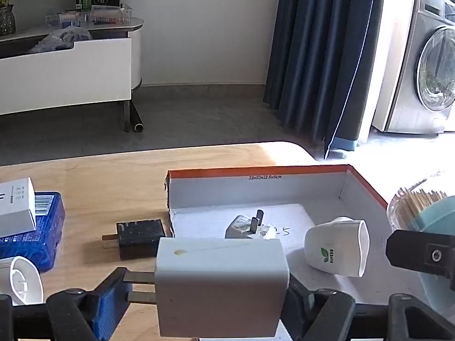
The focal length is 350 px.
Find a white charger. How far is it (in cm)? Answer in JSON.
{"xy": [220, 287], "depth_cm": 11.2}
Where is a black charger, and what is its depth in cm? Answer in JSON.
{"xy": [140, 238], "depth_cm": 30.1}
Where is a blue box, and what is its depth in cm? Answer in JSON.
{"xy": [36, 234], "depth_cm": 27.4}
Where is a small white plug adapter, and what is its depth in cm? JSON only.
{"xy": [247, 227], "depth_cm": 28.9}
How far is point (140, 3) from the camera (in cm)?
132.4
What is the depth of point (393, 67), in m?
1.428
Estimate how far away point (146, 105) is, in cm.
155.0
